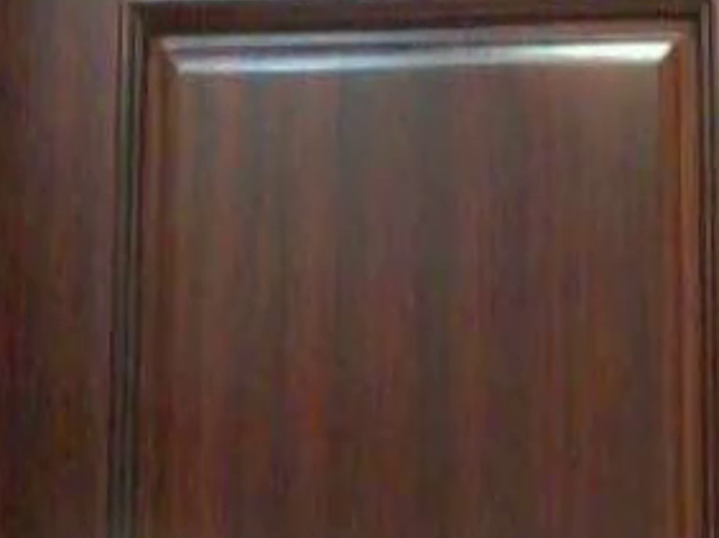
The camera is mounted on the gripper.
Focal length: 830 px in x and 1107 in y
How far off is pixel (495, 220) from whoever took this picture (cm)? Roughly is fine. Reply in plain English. I'd estimate 61 centimetres.
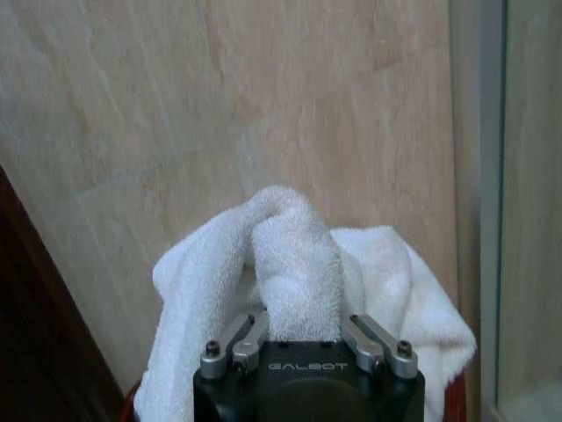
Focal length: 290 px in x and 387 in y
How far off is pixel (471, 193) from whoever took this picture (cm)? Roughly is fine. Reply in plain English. I'd estimate 32 centimetres.
